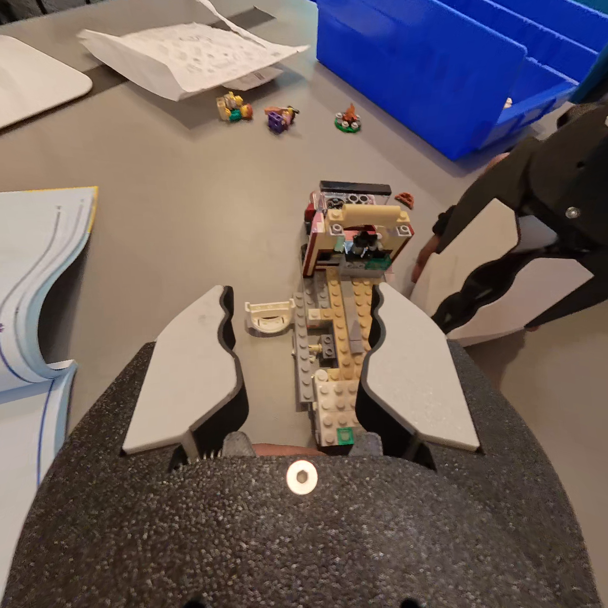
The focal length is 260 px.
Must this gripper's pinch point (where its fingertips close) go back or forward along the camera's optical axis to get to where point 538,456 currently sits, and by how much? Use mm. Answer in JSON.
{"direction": "back", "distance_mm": 87}

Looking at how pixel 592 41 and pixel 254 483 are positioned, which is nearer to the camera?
pixel 254 483

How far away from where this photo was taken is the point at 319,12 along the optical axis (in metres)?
0.331

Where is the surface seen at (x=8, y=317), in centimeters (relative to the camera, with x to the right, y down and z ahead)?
(-14.1, 0.6, 12.2)

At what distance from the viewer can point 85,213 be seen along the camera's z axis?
0.655 ft

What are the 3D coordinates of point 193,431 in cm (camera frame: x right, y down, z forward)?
(-2.7, 3.1, 6.2)

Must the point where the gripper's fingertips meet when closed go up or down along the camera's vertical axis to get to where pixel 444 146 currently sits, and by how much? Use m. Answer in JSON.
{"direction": "up", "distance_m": 0.174}

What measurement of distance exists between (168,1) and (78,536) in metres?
0.660

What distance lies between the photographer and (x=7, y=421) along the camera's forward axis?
0.131 meters

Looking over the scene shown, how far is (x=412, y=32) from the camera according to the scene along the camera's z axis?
0.260 metres

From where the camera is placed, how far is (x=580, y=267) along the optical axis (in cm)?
13.6

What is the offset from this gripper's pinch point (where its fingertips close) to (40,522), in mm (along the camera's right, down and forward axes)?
(-48, 50, -97)

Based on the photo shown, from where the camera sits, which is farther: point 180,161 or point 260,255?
point 180,161

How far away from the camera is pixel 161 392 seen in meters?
0.071

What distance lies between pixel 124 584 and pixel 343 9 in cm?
47.9

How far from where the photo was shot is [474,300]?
173 millimetres

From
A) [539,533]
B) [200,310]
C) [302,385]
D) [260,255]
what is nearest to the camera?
[539,533]

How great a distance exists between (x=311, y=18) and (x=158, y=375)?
0.641 meters

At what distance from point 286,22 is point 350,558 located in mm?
641

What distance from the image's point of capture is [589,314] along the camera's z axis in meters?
0.222

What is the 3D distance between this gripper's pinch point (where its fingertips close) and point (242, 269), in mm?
76

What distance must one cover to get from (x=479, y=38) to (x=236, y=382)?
1.117 feet

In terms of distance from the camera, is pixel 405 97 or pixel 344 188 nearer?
pixel 344 188

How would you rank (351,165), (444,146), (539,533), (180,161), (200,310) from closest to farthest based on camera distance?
(539,533) < (200,310) < (180,161) < (351,165) < (444,146)

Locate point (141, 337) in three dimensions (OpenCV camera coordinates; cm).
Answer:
(-10.7, 2.2, 16.8)

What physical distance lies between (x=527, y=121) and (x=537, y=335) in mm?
269

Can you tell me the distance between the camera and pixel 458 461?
5.6cm
